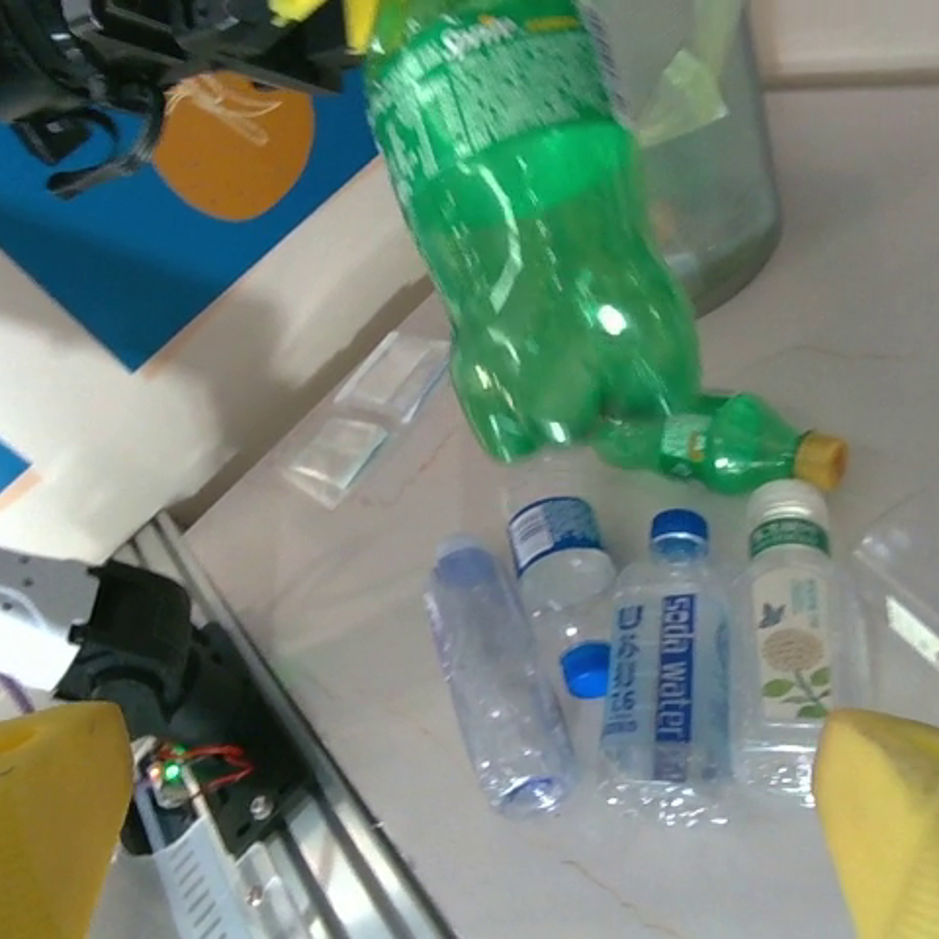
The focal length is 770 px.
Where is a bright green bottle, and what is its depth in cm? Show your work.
Location: (501, 141)
Edges: (417, 242), (639, 172)
Size in pixels = √((639 − 417)² + (242 − 172)²) = 233 px
Real size ≈ 5.4 cm
Distance from the camera = focal length × real size ÷ size in pixels = 770 × 5.4 ÷ 233 = 17.8 cm
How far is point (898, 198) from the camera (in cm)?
56.6
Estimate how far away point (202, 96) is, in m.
0.676
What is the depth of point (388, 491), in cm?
63.7
